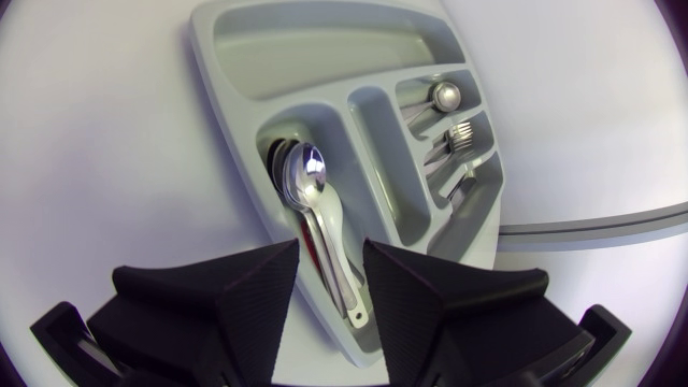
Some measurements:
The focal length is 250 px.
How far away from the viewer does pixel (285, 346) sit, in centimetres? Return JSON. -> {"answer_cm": 14.7}
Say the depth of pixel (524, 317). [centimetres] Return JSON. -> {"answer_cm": 3.3}
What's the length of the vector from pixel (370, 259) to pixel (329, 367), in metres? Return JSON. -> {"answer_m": 0.149}
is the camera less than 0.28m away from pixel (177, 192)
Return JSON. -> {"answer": true}
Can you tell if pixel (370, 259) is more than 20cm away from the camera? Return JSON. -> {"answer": false}
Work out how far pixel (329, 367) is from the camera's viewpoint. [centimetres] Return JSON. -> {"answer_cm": 16.6}
